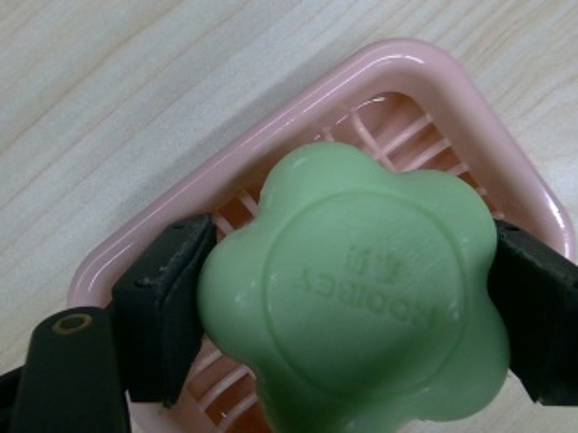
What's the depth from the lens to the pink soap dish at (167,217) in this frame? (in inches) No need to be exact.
4 in
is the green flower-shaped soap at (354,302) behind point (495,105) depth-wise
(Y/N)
N
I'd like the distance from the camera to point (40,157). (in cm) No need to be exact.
13 cm
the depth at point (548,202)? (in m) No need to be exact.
0.11 m
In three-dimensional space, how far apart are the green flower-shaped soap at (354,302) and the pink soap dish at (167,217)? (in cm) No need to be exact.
6 cm
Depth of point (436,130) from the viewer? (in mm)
115 mm
